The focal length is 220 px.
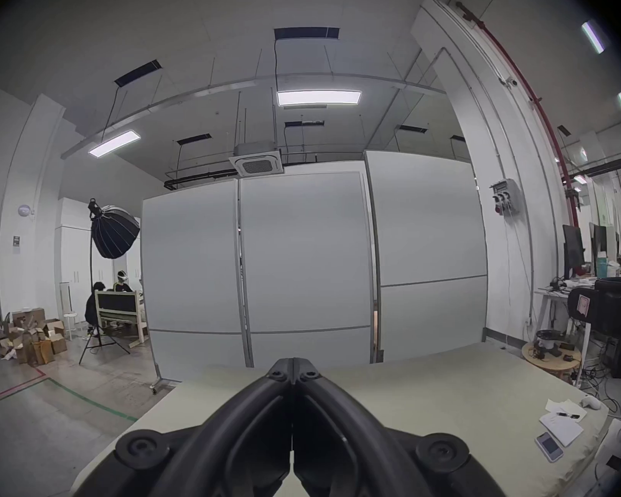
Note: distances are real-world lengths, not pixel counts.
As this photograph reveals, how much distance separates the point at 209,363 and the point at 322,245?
1339 mm

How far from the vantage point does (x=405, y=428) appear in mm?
575

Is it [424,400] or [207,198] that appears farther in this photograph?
[207,198]

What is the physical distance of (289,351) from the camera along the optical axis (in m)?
1.540

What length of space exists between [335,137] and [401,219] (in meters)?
6.711

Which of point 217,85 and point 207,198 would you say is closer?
point 207,198

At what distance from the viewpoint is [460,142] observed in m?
6.901

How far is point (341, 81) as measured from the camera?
331.8cm

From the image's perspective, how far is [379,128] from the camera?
21.683 ft

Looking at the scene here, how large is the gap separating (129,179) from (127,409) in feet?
26.737

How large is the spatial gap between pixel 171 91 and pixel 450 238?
19.459 ft

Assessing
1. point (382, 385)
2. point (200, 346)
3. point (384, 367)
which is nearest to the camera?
point (382, 385)

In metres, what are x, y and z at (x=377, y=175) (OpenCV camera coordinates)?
(0.549, -0.594, 1.676)

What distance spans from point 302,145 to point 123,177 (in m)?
6.687

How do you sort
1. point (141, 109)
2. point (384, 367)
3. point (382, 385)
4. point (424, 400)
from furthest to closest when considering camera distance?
point (141, 109) → point (384, 367) → point (382, 385) → point (424, 400)

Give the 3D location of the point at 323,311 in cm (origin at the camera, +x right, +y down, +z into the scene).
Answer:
(10.1, 47.0, 157.4)

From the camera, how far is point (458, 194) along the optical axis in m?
1.697

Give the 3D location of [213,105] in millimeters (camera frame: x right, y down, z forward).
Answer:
(-2493, -3922, 4708)

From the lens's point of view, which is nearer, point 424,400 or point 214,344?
point 424,400

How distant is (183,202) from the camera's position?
5.279 ft

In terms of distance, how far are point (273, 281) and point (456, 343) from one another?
172.1 centimetres

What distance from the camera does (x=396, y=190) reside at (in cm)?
167.1

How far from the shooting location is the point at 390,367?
3.570ft
